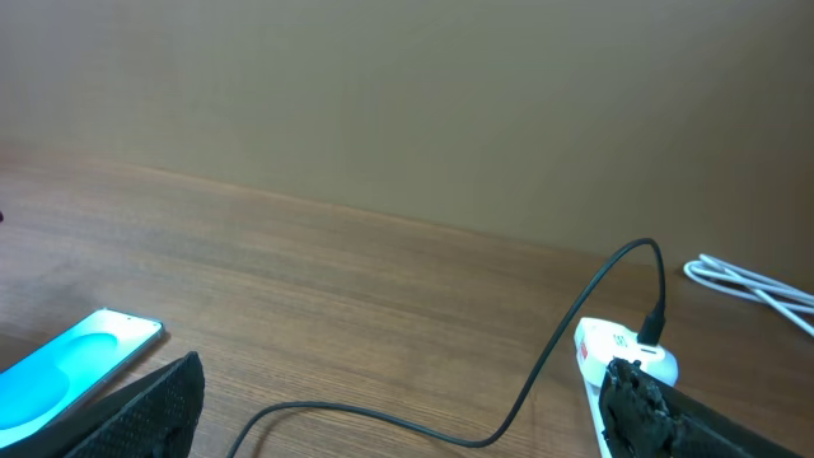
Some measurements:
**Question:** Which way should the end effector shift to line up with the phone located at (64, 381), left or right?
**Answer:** left

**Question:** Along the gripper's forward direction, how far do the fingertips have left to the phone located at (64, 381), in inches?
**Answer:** 5.7in

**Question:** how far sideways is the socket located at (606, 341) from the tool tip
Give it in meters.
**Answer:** right by 0.160m

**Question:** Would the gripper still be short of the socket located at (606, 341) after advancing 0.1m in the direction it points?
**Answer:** yes

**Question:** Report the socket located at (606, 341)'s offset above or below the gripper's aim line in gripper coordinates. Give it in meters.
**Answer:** down by 0.147m

